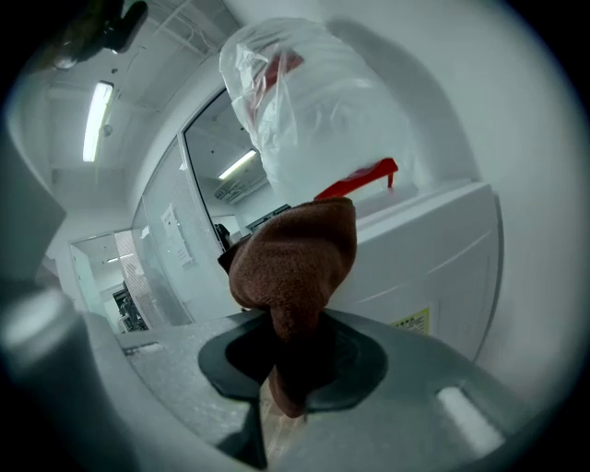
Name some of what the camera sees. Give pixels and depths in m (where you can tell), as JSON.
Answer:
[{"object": "red strip", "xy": [355, 182], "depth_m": 0.132}, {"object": "cloth", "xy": [297, 253]}, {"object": "wrapped bottle", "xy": [312, 100]}]

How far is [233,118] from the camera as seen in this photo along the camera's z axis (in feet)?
7.457

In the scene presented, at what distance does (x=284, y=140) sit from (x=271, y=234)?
5.22 inches

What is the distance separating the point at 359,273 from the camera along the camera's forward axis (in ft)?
0.334

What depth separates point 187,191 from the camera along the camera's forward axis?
1111 millimetres

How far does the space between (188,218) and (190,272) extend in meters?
0.601

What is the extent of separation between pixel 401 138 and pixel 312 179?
113mm

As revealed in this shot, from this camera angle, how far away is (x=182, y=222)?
119.6 cm

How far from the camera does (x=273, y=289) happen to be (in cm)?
7.6

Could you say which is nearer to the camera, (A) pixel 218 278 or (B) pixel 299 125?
(B) pixel 299 125

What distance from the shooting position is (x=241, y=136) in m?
2.793

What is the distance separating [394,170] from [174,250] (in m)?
1.956

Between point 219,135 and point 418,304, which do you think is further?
point 219,135

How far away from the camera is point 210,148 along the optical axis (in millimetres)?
2689

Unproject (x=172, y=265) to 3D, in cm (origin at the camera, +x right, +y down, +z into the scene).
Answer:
(-156.1, 37.0, 140.0)

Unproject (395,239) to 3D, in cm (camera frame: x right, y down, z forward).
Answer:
(7.7, 0.2, 9.6)

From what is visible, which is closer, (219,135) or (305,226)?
(305,226)

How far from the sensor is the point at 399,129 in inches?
4.25
